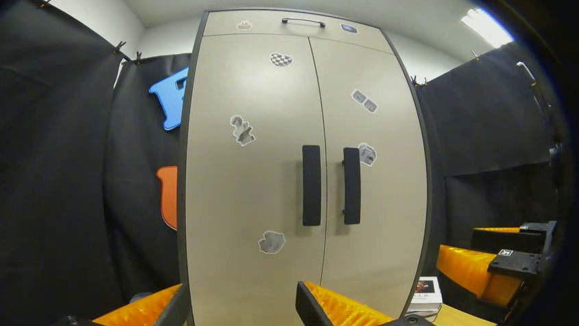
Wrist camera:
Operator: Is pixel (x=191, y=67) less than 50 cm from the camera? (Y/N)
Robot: Y
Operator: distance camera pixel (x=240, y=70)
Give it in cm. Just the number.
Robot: 39
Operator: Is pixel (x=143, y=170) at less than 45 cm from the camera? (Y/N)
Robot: N
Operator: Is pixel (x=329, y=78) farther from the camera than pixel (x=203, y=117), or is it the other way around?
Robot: pixel (x=329, y=78)
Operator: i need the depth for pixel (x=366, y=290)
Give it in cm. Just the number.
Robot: 36
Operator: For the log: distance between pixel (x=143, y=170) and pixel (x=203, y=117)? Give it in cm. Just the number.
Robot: 61
